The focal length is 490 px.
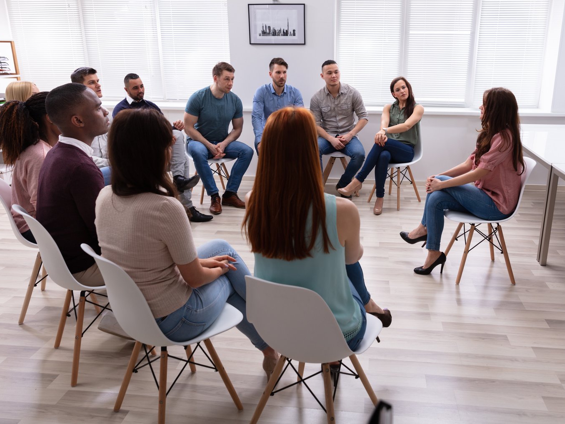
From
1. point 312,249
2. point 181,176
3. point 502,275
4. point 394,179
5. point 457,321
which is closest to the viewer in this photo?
point 312,249

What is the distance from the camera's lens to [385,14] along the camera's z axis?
517cm

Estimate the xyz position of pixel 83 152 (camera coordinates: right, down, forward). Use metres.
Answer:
(-0.91, -0.27, 2.27)

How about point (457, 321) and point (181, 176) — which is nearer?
point (457, 321)

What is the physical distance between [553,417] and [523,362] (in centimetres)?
38

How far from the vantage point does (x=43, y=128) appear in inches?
109

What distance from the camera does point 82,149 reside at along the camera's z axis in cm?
230

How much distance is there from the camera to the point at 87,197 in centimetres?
219

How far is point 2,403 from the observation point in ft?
6.97

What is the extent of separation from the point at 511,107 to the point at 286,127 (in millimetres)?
1897

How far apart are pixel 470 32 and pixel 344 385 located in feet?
14.1

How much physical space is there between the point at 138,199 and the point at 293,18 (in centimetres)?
393

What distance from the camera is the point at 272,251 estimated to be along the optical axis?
64.8 inches

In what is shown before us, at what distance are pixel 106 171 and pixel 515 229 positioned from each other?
328cm

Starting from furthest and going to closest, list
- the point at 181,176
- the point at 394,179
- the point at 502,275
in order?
1. the point at 394,179
2. the point at 181,176
3. the point at 502,275

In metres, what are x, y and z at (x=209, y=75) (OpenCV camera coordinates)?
(-0.85, -1.59, 5.75)

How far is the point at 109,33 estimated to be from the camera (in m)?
5.78

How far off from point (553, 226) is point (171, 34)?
445 cm

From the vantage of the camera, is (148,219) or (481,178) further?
(481,178)

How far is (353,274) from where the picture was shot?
2013 millimetres

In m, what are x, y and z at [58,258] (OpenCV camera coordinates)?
(-0.95, 0.20, 2.10)

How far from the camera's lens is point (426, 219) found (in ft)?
10.5

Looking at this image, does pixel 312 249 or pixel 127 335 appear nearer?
pixel 312 249
